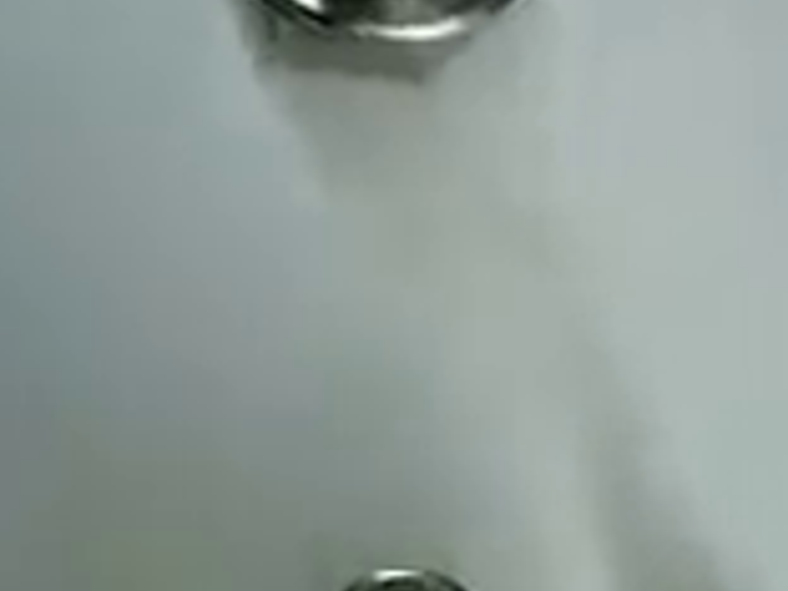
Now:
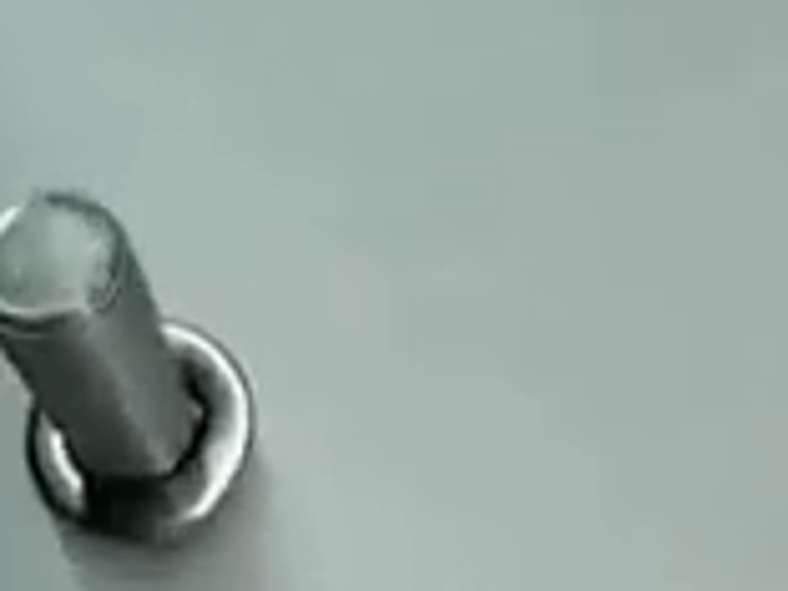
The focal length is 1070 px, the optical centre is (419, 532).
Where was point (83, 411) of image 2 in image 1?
out of view
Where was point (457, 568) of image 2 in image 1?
[758, 156]
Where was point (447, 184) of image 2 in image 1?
out of view
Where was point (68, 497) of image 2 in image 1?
out of view
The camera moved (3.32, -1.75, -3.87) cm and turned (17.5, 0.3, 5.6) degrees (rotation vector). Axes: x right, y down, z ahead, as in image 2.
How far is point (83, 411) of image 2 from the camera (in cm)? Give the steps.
In image 1: out of view, so can't triangulate
Depth ≈ 13.4 cm
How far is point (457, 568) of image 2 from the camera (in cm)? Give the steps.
In image 1: (758, 156)
Lens distortion: too large to triangulate
Depth ≈ 17.3 cm
